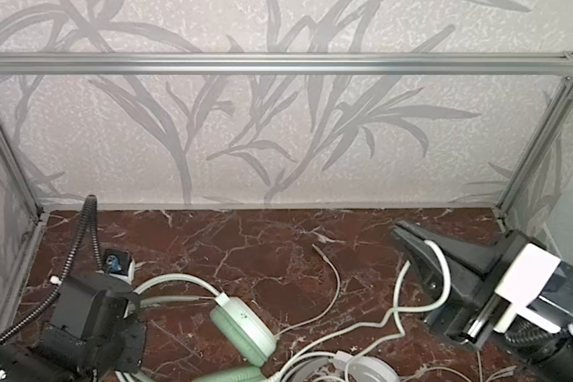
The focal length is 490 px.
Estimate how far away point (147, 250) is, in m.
1.158
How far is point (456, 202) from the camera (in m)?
1.285
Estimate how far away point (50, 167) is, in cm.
117.4
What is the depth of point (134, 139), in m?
1.118
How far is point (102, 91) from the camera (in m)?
1.028
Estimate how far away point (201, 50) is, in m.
0.961
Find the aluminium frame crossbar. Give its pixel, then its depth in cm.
(535, 64), 96.5 cm
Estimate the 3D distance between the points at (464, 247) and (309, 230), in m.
0.812
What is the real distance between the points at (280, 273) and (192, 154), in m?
0.345
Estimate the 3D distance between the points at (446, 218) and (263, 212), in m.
0.454
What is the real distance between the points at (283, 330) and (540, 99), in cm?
73.3
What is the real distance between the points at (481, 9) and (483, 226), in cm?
51.4
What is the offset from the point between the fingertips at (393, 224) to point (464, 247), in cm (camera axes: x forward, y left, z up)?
-2.3, -4.9, -1.9
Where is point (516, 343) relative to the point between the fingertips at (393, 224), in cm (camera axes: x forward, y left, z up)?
-1.2, -9.5, -9.5
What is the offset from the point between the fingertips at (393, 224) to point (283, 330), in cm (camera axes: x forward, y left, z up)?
60.7, 4.8, -18.4
